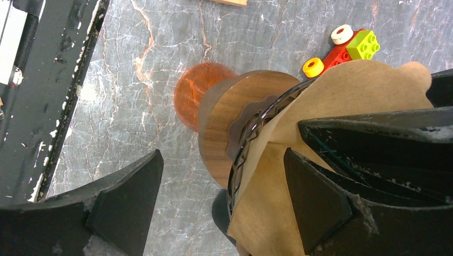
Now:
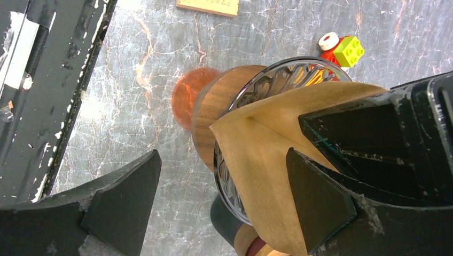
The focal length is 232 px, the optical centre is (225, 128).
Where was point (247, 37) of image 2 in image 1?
[255, 28]
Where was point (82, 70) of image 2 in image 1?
[77, 64]
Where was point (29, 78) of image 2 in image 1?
[18, 72]
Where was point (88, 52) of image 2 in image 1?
[84, 44]
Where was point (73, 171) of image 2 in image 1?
[70, 170]
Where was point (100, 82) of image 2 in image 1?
[97, 77]
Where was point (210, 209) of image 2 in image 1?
[211, 206]
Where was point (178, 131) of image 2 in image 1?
[180, 129]
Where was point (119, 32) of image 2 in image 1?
[117, 22]
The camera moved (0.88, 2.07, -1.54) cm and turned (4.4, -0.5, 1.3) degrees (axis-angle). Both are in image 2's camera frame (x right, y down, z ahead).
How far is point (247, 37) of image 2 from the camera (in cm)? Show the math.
In image 1: (255, 28)
Lens distortion: small
With the camera's turn undone = (255, 28) rotated by (-4.4, 0.5, -1.3) degrees = (254, 48)
Disparity in y = 48 - 37 = 11 px
Pixels from centre = 48 - 128 = -80 px
Depth = (focal length * move down - pixels from centre * move ahead) / disparity = (232 * 2.07 - (-80) * (-1.54)) / 11 = (480.24 - 123.2) / 11 = 357.04 / 11 = 32.5 cm
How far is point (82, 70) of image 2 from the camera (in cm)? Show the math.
In image 1: (77, 64)
Lens distortion: small
With the camera's turn undone = (77, 64) rotated by (-4.4, 0.5, -1.3) degrees = (81, 86)
Disparity in y = 86 - 70 = 16 px
Pixels from centre = 86 - 128 = -42 px
Depth = (focal length * move down - pixels from centre * move ahead) / disparity = (232 * 2.07 - (-42) * (-1.54)) / 16 = (480.24 - 64.68) / 16 = 415.56 / 16 = 26.0 cm
